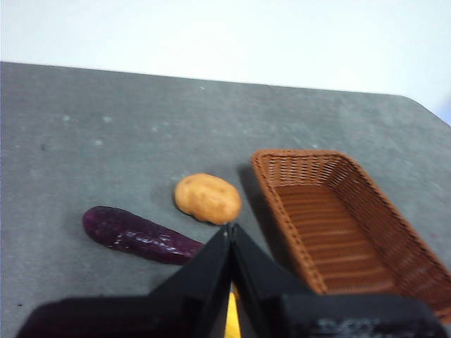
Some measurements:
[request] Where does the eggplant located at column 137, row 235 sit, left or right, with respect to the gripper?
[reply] left
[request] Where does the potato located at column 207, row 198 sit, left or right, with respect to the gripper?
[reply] left
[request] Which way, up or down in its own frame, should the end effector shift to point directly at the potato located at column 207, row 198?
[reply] down
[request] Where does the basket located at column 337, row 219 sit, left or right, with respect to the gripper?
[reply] right
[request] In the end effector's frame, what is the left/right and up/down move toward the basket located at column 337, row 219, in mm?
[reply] 168 mm right, 178 mm down
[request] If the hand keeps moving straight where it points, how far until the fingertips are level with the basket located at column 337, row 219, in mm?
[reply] around 330 mm
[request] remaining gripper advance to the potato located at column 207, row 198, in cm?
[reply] around 25.6 cm
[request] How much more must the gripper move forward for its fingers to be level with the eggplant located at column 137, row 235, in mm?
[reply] around 197 mm
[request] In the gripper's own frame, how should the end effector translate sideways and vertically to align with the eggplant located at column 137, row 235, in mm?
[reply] 105 mm left, 124 mm down
